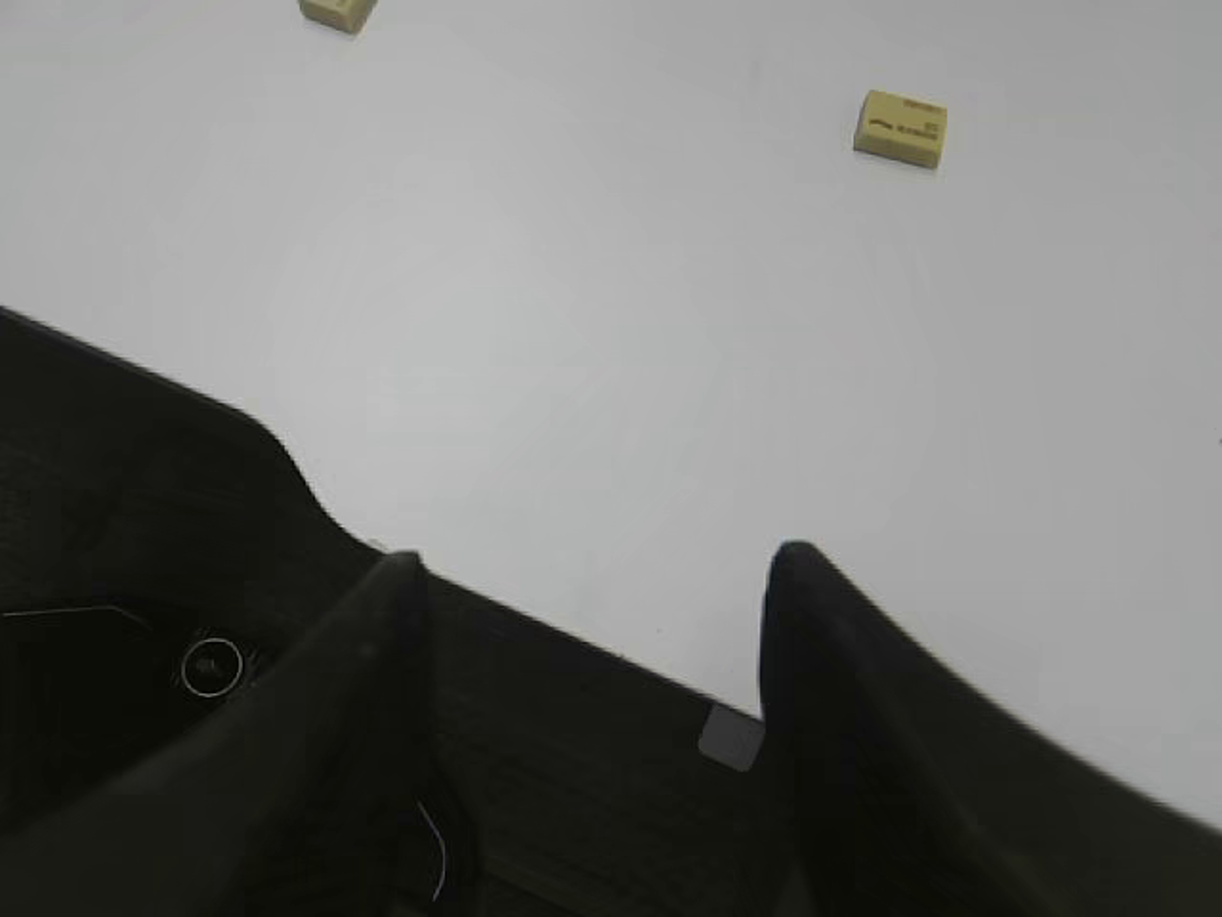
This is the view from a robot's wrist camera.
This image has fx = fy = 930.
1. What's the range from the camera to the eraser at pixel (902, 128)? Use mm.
361 mm.
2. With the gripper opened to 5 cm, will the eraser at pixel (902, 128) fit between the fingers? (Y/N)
Y
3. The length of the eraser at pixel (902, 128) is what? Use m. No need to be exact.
I'd say 0.03 m.
